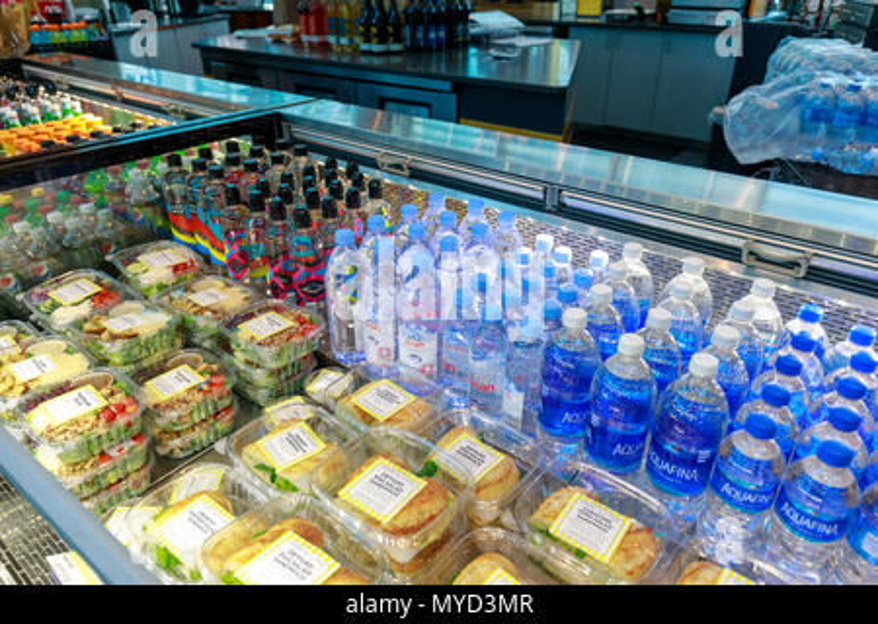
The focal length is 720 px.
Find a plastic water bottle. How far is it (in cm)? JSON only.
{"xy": [687, 437], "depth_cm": 66.2}
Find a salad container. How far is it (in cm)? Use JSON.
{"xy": [291, 543], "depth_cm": 59.9}
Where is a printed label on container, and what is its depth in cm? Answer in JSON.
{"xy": [287, 564], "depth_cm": 58.0}
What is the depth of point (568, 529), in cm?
62.2
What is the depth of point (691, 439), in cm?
66.1
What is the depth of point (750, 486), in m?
0.626
